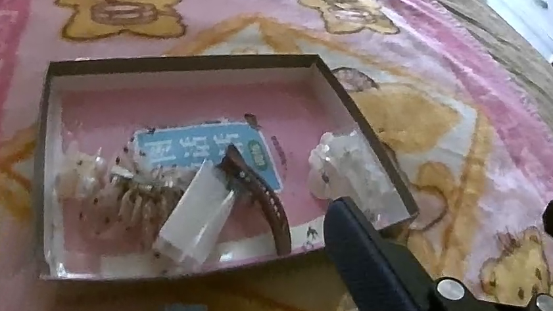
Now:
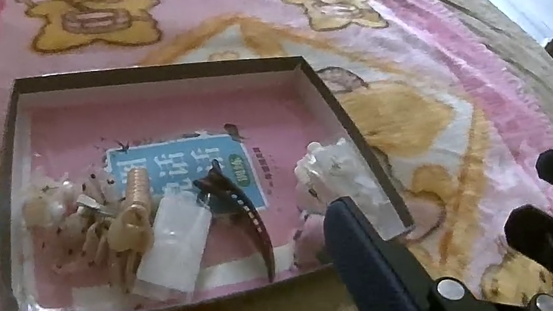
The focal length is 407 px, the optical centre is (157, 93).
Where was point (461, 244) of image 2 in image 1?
[462, 237]
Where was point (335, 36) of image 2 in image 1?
[348, 39]
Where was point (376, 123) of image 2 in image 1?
[384, 121]
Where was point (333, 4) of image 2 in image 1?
[348, 9]
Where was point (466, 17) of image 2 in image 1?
[474, 28]
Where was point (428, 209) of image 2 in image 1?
[431, 202]
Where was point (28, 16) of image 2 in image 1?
[58, 6]
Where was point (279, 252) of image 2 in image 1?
[293, 231]
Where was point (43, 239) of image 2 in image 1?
[78, 209]
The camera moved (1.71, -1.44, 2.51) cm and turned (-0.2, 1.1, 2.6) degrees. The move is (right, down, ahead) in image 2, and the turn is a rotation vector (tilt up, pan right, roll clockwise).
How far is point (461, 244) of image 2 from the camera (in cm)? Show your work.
Same point in image 1: (462, 237)
Lens distortion: too large to triangulate
Depth by eye ≈ 28.5 cm
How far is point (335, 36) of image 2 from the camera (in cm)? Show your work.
Same point in image 1: (348, 39)
Lens distortion: too large to triangulate
Depth by eye ≈ 53.3 cm
